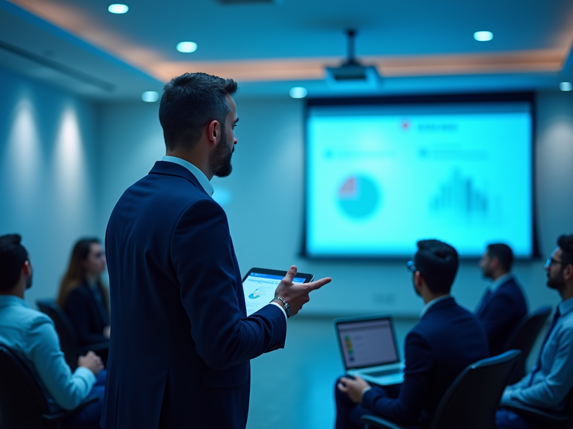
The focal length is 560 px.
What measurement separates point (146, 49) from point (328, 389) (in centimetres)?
418

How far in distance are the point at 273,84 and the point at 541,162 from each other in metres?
3.57

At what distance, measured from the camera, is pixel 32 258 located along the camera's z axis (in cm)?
645

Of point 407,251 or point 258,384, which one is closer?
point 258,384

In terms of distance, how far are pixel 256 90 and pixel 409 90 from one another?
1.98m

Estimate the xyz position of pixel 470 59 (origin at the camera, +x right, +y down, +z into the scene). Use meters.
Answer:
(2.20, -1.85, 6.67)

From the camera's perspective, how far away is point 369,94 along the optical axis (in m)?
7.36

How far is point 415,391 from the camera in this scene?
2.13m

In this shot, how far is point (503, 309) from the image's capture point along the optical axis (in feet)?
11.6

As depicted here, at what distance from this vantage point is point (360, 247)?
7477mm

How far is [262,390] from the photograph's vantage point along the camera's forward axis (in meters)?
4.50

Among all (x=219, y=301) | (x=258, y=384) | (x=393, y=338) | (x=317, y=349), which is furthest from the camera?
(x=317, y=349)

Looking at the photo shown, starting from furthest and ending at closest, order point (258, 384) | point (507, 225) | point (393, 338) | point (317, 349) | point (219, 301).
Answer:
point (507, 225) → point (317, 349) → point (258, 384) → point (393, 338) → point (219, 301)

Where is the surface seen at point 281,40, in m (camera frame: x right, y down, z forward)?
(-0.06, -1.84, 5.91)

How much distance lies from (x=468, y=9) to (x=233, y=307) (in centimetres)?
458

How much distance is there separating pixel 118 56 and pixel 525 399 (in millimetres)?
5212

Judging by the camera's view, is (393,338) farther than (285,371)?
No

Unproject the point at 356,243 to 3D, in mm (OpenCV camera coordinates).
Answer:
(934, 394, 7488)

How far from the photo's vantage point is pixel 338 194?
7.53 meters

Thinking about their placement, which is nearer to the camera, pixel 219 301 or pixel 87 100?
pixel 219 301

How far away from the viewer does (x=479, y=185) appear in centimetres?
721

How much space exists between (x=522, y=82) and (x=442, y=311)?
17.4 ft

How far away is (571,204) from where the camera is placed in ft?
23.3
